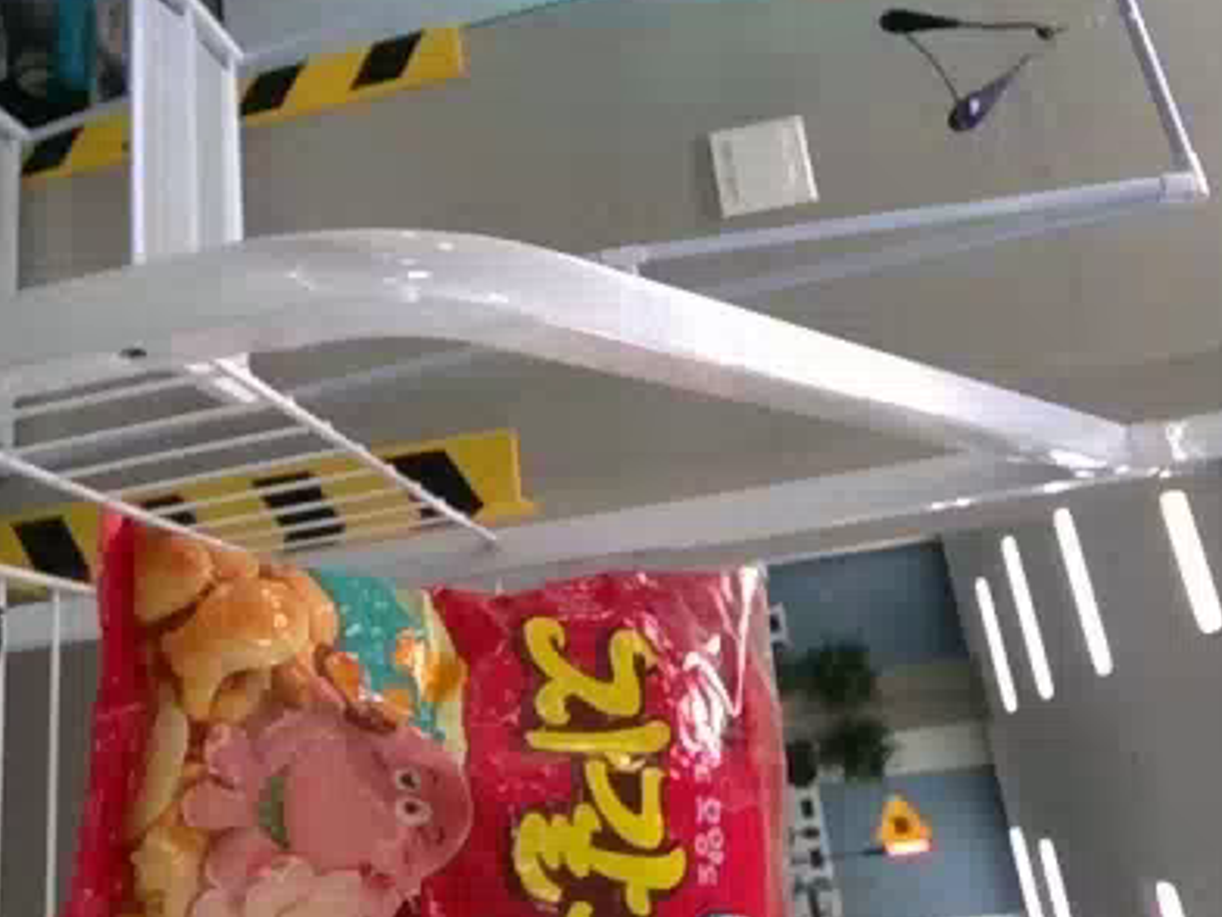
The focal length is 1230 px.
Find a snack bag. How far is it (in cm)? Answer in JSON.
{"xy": [413, 837], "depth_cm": 33.8}
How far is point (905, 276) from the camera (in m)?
1.46
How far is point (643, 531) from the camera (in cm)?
42.9
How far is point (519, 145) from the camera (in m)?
1.69
